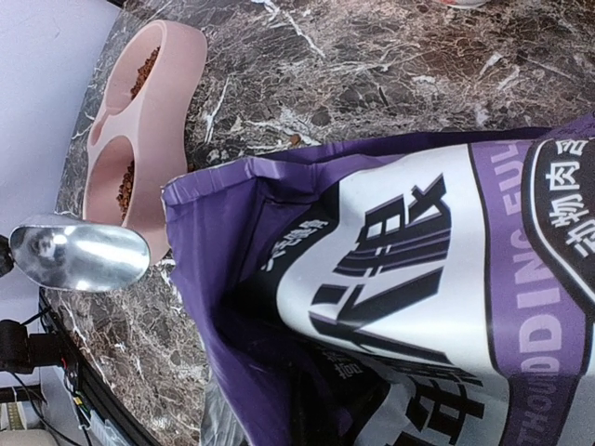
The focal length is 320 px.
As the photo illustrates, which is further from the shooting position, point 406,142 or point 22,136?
point 22,136

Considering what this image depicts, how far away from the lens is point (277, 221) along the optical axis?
11.4cm

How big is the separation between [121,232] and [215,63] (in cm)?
21.6

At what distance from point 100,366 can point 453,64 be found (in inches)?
20.93

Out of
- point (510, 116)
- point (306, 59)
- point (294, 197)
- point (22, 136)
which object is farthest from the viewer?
point (22, 136)

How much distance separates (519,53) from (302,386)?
0.227m

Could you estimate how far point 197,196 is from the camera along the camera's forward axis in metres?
0.114

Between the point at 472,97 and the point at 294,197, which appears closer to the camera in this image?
the point at 294,197

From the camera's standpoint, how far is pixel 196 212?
0.350 ft

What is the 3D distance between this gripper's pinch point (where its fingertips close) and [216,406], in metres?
0.201

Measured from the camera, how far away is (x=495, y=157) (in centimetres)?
6.1

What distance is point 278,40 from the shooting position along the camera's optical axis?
0.262 meters

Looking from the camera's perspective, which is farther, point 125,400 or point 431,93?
point 125,400

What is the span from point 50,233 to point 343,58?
0.251m

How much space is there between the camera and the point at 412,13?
195 millimetres

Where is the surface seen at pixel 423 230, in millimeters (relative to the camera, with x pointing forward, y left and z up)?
(67, -30, -2)

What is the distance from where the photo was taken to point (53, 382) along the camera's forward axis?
505 mm

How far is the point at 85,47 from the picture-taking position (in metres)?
0.550

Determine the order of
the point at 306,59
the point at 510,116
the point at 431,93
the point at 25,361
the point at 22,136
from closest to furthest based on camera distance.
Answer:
1. the point at 510,116
2. the point at 431,93
3. the point at 306,59
4. the point at 25,361
5. the point at 22,136

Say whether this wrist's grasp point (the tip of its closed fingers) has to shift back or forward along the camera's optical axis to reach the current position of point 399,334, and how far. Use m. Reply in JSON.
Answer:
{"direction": "back", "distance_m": 0.041}

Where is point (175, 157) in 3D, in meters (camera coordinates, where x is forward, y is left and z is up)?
(0.300, 0.113, 0.066)

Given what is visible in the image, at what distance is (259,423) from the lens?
0.064 meters

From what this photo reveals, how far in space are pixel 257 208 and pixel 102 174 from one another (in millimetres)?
309

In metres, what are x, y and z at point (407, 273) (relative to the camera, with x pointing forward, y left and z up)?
(0.061, -0.024, -0.010)

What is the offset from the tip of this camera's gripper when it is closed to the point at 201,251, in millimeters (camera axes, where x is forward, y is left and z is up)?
(1, 27, 43)

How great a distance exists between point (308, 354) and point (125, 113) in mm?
319

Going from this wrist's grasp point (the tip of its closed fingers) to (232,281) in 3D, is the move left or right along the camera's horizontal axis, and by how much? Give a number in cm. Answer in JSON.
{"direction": "left", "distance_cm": 1.8}
